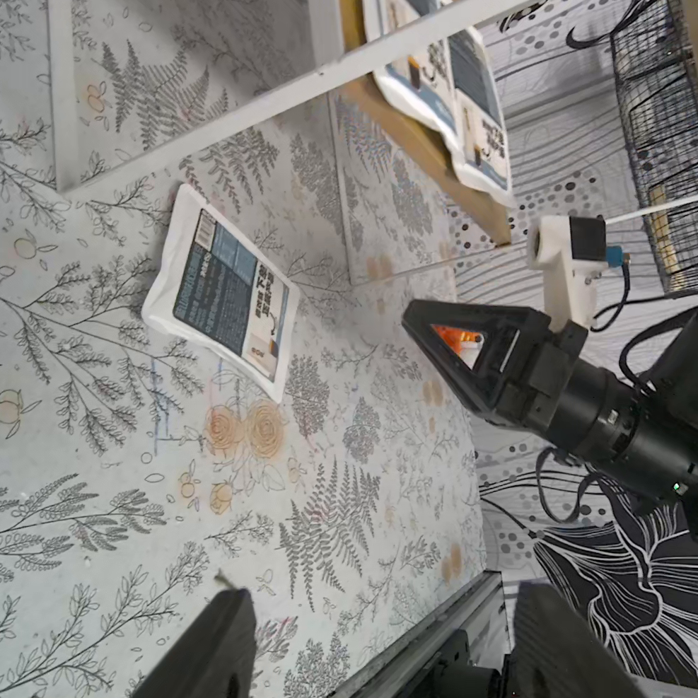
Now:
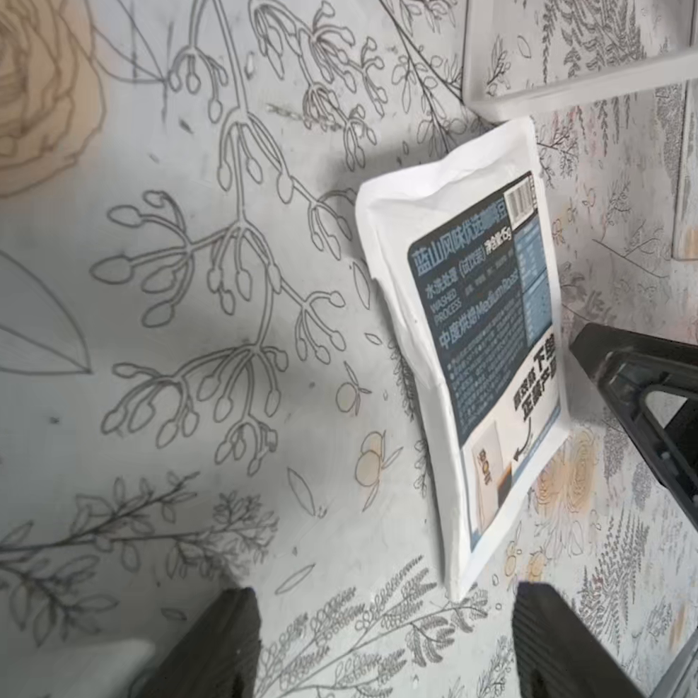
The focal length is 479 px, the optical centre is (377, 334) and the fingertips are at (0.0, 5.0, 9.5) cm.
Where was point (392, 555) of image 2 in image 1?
[43, 470]
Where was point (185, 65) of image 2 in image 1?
out of view
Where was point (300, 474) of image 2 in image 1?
out of view
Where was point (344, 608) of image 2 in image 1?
out of view
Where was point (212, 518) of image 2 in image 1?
out of view
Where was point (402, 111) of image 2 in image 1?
[2, 201]
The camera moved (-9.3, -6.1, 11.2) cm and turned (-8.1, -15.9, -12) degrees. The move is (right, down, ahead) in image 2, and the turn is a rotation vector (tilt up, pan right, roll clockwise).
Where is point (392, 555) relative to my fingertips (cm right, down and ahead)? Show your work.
Match in image 1: (43, 470)
Lens distortion: small
Corrected for the turn = (43, 470) rotated by (8.1, 15.9, 12) degrees = (205, 338)
Shift in y = 338 - 555 = -217 px
Pixels from centre = 338 - 334 = 4 px
Depth = (focal length × move down - pixels from centre × move ahead) / shift = (479 × (-6.1) - 4 × 11.2) / (-217) = (-2921.9 - 44.8) / (-217) = -2966.7 / (-217) = 13.7 cm
Right of the camera ≈ 0.4 cm
Down from the camera ≈ 5.9 cm
From the fingertips = (right, down, depth) - fingertips = (0.4, 5.9, 13.7) - (0.0, 5.0, 9.5) = (0.4, 0.9, 4.2) cm
Would the fingertips close on that exact spot? no
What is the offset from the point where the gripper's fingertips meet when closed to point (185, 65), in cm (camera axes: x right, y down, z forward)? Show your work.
Match in image 1: out of view, so can't triangulate
Depth ≈ 8.3 cm
Right of the camera ≈ -3.3 cm
Down from the camera ≈ -4.4 cm
From the fingertips = (right, down, depth) - fingertips = (-3.3, -4.4, 8.3) - (0.0, 5.0, 9.5) = (-3.3, -9.4, -1.2) cm
Would the fingertips close on that exact spot? no
